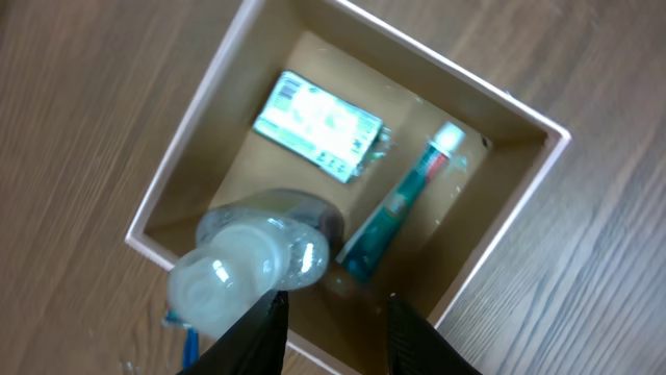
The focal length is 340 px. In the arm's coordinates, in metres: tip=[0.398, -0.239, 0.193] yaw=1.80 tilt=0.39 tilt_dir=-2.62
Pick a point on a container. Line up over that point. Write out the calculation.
Container: pixel (463, 196)
Going straight down, the gripper lands at: (360, 210)
Error right in the picture ≈ 0.082 m
Error up in the picture ≈ 0.015 m
Picture right, in the arm's axes = (cos(yaw), sin(yaw)) = (cos(1.80), sin(1.80)) = (-0.227, 0.974)
Picture up, in the arm's axes = (-sin(yaw), cos(yaw)) = (-0.974, -0.227)
Move = error right × picture right + error up × picture up = 0.082 × (-0.227, 0.974) + 0.015 × (-0.974, -0.227) = (-0.033, 0.076) m
Goal = tip + move = (0.398, -0.239) + (-0.033, 0.076) = (0.365, -0.163) m
Distance to move = √((-0.033)² + 0.076²) = 0.083 m
Lined up already (within 0.02 m)? 0.083 ≥ 0.02, so no
